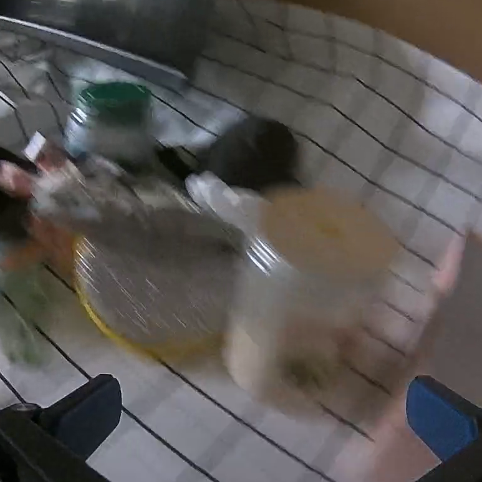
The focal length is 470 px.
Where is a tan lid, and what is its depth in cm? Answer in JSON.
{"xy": [323, 233], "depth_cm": 22.0}
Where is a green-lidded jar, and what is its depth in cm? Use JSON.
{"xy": [111, 115], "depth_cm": 34.6}
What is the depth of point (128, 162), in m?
0.368
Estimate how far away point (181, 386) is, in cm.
25.7
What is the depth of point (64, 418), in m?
0.095
